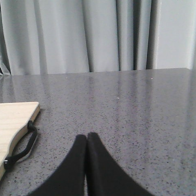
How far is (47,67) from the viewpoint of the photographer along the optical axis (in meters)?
0.753

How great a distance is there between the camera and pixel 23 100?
49.1cm

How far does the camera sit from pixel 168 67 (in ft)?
2.458

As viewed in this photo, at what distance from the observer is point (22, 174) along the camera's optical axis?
0.249 m

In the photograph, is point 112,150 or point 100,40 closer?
point 112,150

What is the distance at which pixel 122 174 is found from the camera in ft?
0.244

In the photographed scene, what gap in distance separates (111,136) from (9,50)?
55.3 centimetres

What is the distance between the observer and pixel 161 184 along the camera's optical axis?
9.14 inches

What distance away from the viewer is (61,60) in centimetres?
73.0

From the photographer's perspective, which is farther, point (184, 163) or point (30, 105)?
point (30, 105)

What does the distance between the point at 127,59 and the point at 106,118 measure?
0.409 metres

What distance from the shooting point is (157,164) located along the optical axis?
263 millimetres

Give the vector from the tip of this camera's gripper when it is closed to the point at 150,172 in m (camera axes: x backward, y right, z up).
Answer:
(-0.131, 0.068, -0.061)

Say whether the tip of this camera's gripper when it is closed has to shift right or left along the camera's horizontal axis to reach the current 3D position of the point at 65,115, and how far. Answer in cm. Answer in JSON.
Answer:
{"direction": "left", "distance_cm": 6.1}

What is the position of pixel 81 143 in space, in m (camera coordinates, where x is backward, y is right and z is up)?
(-0.099, -0.008, -0.023)

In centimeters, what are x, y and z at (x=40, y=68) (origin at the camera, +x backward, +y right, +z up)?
(-75.1, -21.9, 11.1)

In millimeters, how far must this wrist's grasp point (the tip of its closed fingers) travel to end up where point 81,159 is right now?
33

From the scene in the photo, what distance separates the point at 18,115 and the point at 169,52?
57.8 centimetres

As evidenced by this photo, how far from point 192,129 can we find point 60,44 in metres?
0.524

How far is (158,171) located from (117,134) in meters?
0.094

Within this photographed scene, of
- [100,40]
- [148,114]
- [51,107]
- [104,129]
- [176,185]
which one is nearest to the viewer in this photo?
[176,185]

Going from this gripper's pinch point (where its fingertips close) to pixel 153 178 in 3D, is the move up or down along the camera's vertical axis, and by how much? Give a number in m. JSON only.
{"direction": "down", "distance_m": 0.064}

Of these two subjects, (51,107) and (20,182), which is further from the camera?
(51,107)

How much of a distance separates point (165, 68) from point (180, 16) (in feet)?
0.581

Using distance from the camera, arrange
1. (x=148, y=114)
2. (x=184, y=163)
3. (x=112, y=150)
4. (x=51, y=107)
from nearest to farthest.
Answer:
1. (x=184, y=163)
2. (x=112, y=150)
3. (x=148, y=114)
4. (x=51, y=107)

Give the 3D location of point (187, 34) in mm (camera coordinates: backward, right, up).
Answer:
(-706, 307, 219)

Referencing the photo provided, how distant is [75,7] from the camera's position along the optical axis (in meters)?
0.665
